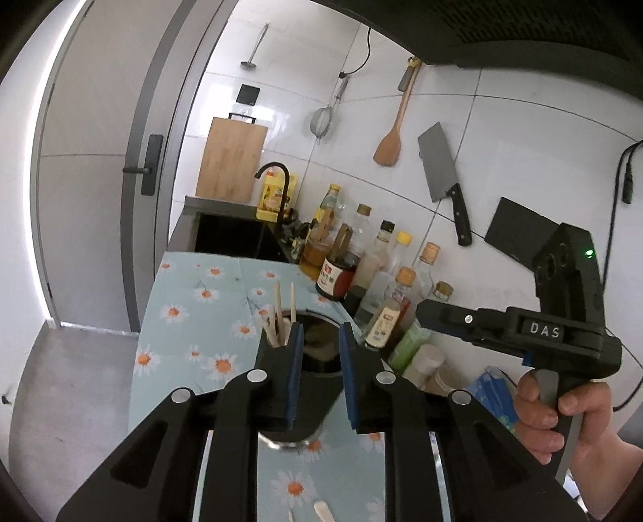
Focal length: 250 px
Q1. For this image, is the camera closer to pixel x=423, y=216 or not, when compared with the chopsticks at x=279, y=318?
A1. No

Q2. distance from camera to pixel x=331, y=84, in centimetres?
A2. 94 cm

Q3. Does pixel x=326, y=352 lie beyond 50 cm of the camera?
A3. No

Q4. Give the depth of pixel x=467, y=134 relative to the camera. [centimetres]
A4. 40 cm

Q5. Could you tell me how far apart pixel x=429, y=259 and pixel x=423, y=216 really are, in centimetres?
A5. 12 cm

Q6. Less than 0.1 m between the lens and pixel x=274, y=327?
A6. No

